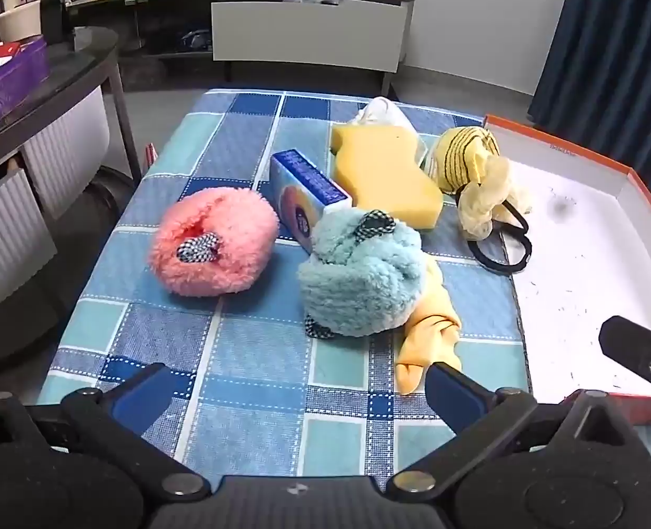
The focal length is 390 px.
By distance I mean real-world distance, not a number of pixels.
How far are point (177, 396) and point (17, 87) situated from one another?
16.64 inches

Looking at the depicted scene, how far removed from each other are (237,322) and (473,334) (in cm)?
15.9

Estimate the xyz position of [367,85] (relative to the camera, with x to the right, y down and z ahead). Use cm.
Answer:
(17.0, -70.3, 143.1)

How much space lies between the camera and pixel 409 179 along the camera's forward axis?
28.2cm

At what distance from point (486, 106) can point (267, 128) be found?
140.3 cm

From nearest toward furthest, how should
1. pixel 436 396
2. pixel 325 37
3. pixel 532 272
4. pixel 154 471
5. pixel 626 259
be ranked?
1. pixel 154 471
2. pixel 436 396
3. pixel 532 272
4. pixel 626 259
5. pixel 325 37

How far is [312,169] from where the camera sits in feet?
0.92

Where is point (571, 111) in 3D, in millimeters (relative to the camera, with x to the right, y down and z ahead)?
(1005, -625, 1282)

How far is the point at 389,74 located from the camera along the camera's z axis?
1283mm

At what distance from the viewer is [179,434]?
0.631ft

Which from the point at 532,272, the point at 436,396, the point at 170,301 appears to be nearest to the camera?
the point at 436,396

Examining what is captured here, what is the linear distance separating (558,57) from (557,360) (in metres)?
1.61

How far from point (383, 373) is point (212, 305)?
119 mm

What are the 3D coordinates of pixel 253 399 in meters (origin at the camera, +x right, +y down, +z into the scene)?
(-0.040, 0.077, 0.212)

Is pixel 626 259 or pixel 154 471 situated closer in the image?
pixel 154 471

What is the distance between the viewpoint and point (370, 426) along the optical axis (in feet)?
0.68

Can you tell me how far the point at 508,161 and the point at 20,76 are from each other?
0.53 meters

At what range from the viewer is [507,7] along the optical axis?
1309 mm

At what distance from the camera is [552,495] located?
0.05m

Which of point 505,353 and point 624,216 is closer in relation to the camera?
point 505,353

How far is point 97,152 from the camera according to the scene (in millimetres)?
575

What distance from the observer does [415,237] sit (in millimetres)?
222

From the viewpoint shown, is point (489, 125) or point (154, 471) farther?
point (489, 125)
